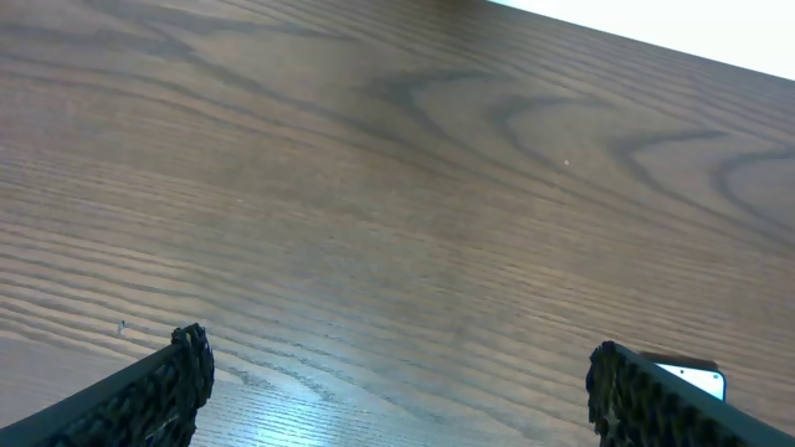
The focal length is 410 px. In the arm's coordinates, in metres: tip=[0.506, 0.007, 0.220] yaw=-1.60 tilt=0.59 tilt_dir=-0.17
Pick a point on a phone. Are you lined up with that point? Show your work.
Phone: at (697, 371)
Going straight down, the gripper lands at: (371, 303)
Error right in the image ≈ 0.265 m
Error up in the image ≈ -0.052 m
Image right, in the arm's axes = (cos(yaw), sin(yaw)) = (cos(-1.60), sin(-1.60)) = (-0.029, -1.000)
Image up, in the arm's axes = (-sin(yaw), cos(yaw)) = (1.000, -0.029)
Move = error right * image right + error up * image up = 0.265 * (-0.029, -1.000) + (-0.052) * (1.000, -0.029) = (-0.060, -0.263) m
Goal = tip + move = (0.506, 0.007) + (-0.060, -0.263) = (0.446, -0.256) m
Length of the move = sqrt((-0.060)^2 + (-0.263)^2) = 0.270 m
Lined up (within 0.02 m)? 0.270 >= 0.02, so no
